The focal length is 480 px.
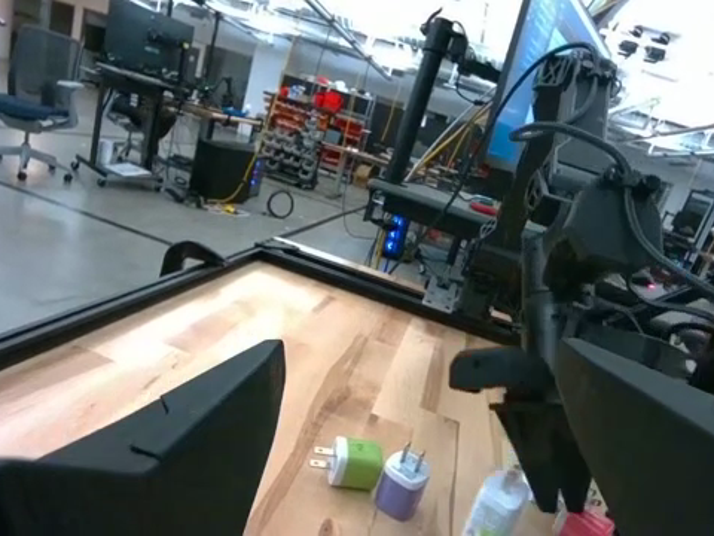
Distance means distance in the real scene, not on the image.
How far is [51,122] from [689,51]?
17.007ft

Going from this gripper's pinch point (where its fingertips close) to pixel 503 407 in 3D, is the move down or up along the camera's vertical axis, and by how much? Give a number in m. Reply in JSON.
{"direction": "down", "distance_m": 0.080}

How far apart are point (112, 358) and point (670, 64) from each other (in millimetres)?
5067

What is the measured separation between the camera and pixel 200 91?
13.860 feet

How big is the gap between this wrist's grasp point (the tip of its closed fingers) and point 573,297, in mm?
269

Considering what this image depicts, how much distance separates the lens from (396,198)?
1150 millimetres

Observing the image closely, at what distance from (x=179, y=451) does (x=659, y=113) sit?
5195 millimetres

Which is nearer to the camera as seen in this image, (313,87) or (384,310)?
(384,310)

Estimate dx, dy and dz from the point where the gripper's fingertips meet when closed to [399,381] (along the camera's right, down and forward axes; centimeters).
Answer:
(3.2, 10.7, 42.5)

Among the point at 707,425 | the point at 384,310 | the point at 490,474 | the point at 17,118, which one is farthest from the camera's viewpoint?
the point at 17,118

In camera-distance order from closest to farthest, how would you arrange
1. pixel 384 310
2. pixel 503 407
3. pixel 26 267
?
pixel 503 407, pixel 384 310, pixel 26 267

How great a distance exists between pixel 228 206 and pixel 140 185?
2.654ft

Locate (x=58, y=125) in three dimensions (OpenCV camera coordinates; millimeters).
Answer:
(-2208, -1054, 3663)

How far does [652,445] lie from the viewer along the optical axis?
72 millimetres

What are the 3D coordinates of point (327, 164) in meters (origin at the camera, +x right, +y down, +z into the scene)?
(-0.287, -1.043, 4.896)

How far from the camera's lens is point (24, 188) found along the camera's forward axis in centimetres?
355.5

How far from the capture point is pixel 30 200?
335.2 centimetres

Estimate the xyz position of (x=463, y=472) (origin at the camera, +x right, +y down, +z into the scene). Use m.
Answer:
(0.091, 0.175, 0.406)

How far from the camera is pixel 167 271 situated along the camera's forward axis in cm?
66.9

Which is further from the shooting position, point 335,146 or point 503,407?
point 335,146

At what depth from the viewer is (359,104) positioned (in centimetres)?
461.0

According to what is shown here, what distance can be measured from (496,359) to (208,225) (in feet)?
12.53

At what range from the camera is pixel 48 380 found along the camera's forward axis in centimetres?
38.1

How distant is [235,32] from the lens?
4.64 metres

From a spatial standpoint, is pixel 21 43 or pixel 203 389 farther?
pixel 21 43

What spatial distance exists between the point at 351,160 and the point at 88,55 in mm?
2325

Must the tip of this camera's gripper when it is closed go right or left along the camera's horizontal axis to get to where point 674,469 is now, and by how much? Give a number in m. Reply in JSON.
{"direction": "right", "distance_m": 0.031}
